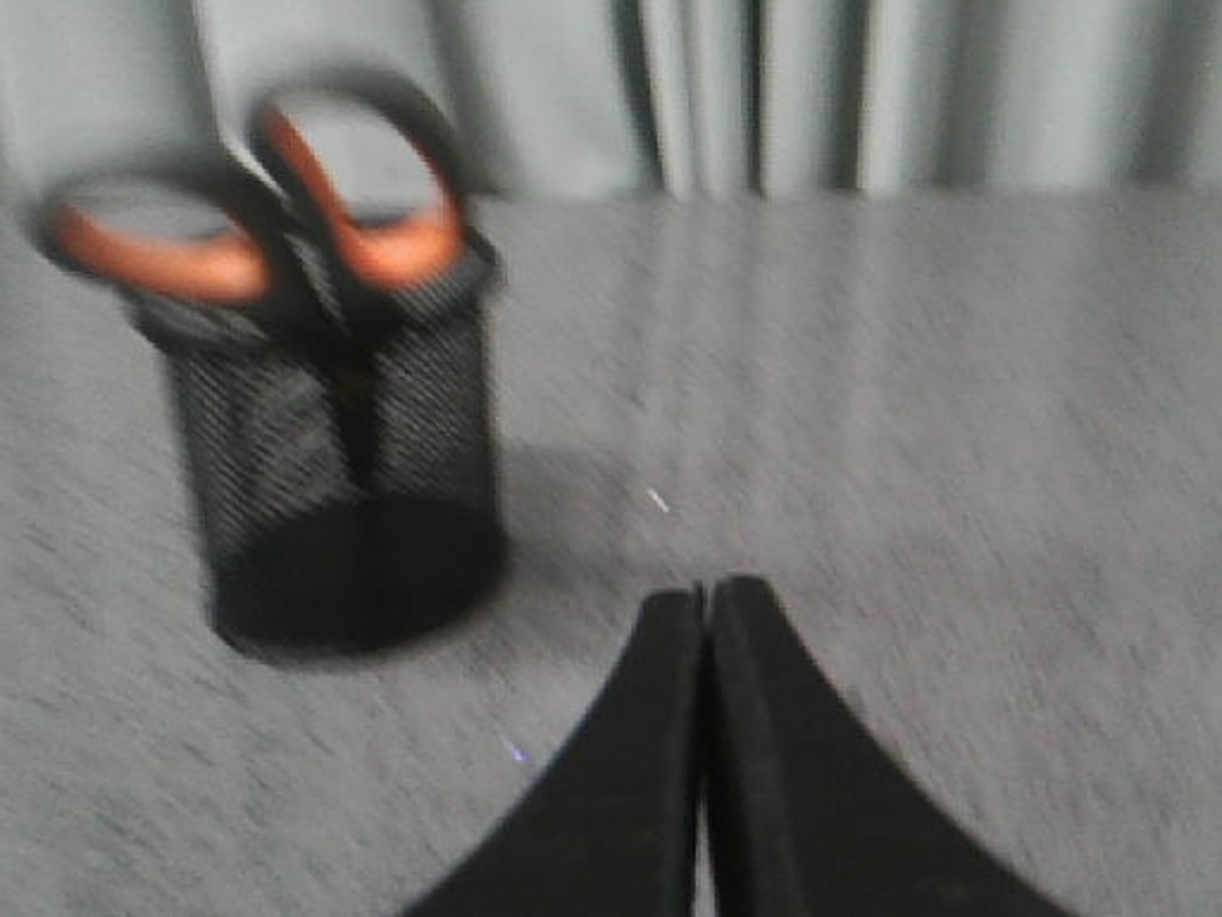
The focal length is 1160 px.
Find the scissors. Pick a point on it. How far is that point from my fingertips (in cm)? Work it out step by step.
Where the fingertips would meet: at (718, 670), depth ≈ 11.7 cm
Scissors: at (308, 272), depth ≈ 25.4 cm
Forward = object depth - fingertip depth = 25.4 - 11.7 = 13.7 cm
Right of the fingertips ≈ -8.8 cm
Down from the fingertips ≈ -4.9 cm
Distance = sqrt(forward^2 + right^2 + down^2) = sqrt(13.7^2 + (-8.8)^2 + (-4.9)^2) = 17.0 cm
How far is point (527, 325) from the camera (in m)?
0.500
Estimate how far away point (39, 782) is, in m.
0.264
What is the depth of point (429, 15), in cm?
63.3
